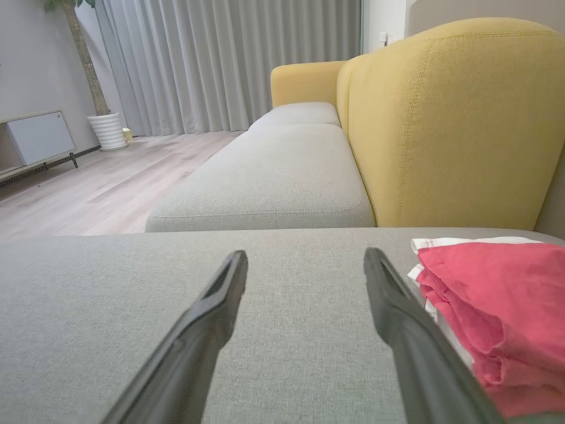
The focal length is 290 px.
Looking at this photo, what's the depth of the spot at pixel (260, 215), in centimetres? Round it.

66 centimetres, roughly.

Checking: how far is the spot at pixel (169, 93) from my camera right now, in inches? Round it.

I'd say 152 inches.

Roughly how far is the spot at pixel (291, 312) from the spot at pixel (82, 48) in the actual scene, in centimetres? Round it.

Around 386 centimetres, point to point.

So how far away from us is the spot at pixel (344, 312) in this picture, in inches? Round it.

Roughly 12 inches.

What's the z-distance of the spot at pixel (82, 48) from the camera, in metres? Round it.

Roughly 3.09 metres.

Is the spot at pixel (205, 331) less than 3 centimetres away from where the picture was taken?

No.

